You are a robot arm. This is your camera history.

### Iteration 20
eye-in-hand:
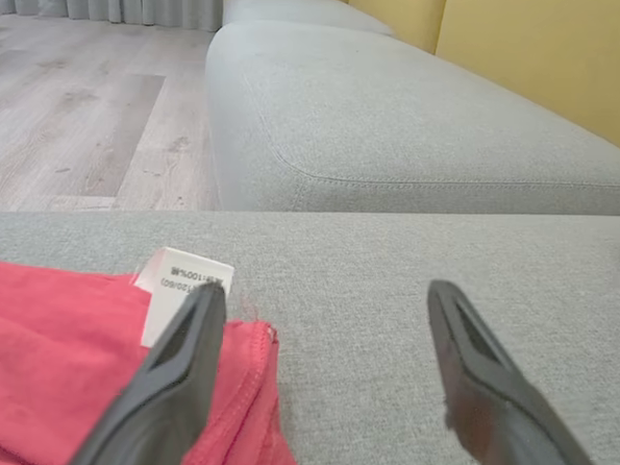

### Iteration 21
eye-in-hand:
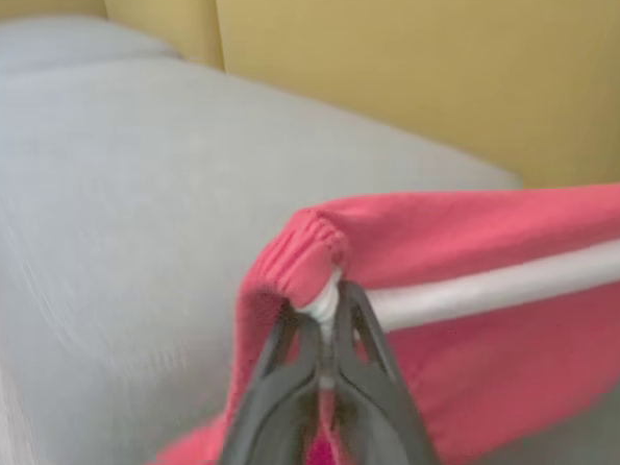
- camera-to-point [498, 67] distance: 65.7cm
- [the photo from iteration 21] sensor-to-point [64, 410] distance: 38.4cm
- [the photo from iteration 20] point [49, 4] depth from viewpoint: 314.0cm
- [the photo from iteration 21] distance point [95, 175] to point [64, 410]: 29.2cm
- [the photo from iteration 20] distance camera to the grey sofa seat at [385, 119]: 65.6cm
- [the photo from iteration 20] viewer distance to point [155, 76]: 215.6cm
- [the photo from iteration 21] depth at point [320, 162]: 59.6cm
